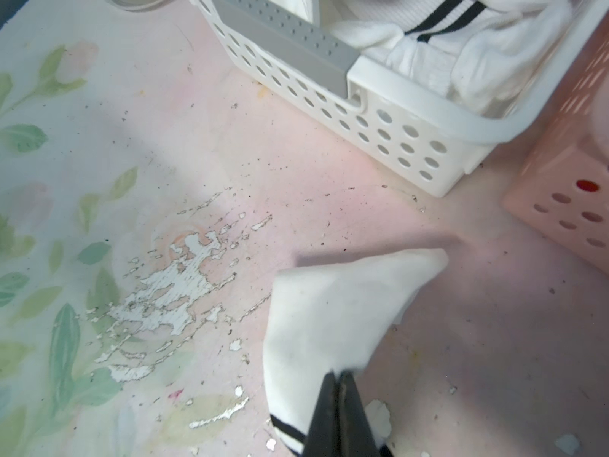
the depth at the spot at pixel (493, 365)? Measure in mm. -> Around 134 mm.
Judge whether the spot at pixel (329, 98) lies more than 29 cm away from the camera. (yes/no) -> no
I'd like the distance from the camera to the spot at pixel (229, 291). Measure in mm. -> That's 178 mm.
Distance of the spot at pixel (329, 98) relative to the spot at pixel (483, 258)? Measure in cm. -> Best guess: 12.9 cm.
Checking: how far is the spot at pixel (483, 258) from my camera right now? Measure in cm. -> I'd estimate 14.8 cm.
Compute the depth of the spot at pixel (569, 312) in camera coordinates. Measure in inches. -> The spot at pixel (569, 312) sits about 5.1 in away.
